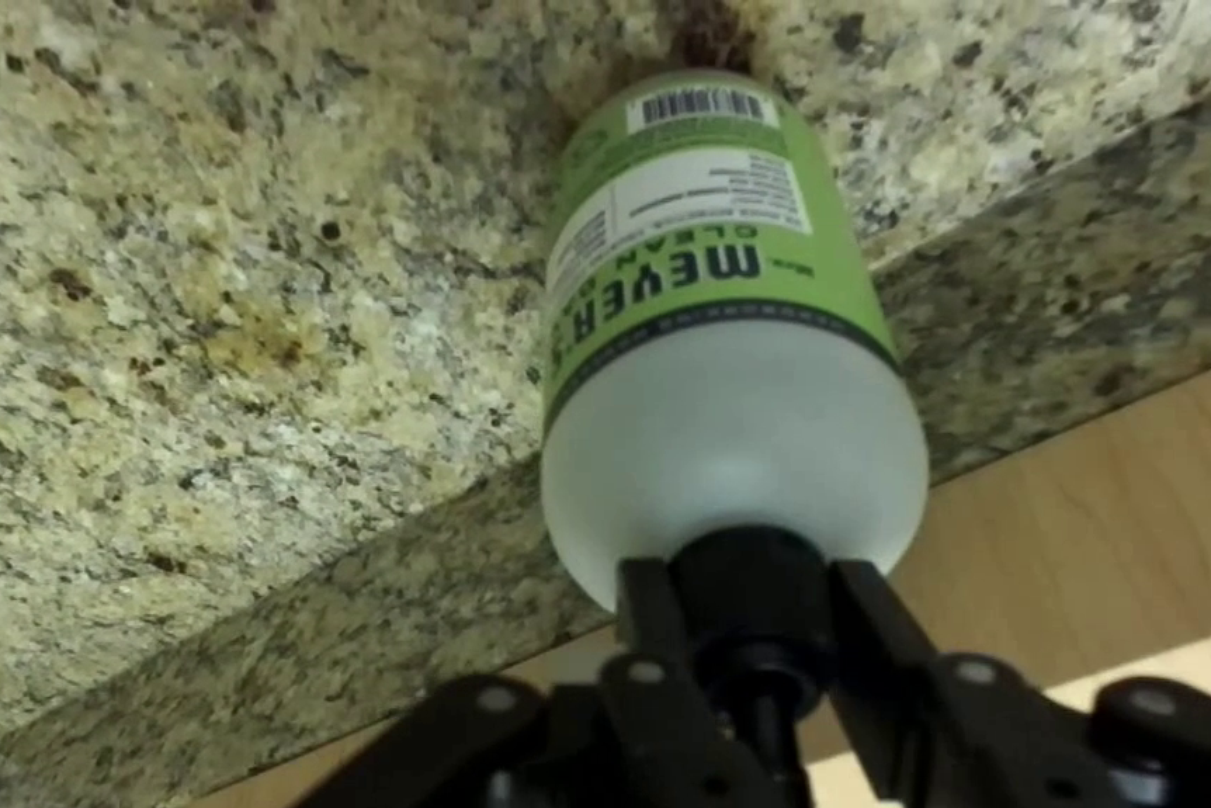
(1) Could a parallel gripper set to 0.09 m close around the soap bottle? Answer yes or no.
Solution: Yes
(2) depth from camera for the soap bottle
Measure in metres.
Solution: 0.163 m
